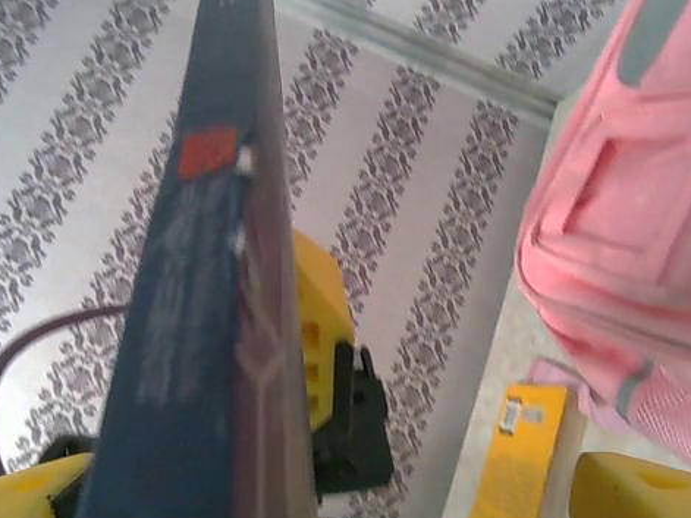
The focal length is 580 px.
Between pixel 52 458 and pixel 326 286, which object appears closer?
pixel 326 286

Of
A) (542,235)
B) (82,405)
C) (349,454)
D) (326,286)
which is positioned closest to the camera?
(326,286)

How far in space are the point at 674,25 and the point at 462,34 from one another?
1.696ft

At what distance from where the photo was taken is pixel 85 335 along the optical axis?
28.05 inches

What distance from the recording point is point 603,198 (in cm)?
34.5

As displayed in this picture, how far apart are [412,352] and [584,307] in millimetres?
464

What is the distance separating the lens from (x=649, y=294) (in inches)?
11.42

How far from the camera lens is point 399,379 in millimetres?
777

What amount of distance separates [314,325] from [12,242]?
0.692 meters

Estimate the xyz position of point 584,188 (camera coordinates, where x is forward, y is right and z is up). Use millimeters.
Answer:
(365, 151, 45)

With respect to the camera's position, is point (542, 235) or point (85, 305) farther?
point (85, 305)

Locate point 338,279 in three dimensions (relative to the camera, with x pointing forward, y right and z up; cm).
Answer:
(17.8, -0.2, -0.6)

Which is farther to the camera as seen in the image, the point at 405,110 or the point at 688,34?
the point at 405,110

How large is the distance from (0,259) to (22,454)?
23.9 cm

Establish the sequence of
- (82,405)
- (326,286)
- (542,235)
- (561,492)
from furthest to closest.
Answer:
1. (82,405)
2. (561,492)
3. (542,235)
4. (326,286)

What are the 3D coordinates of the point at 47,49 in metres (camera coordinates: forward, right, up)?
(0.771, -0.401, 0.282)

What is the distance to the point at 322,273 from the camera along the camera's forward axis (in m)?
0.169

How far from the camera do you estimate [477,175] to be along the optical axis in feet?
2.824

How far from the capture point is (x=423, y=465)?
76.2 cm

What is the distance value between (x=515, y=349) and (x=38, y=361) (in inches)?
22.63

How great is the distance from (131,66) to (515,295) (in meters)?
0.599

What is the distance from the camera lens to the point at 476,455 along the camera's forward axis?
673 millimetres

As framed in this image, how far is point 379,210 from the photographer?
820 mm
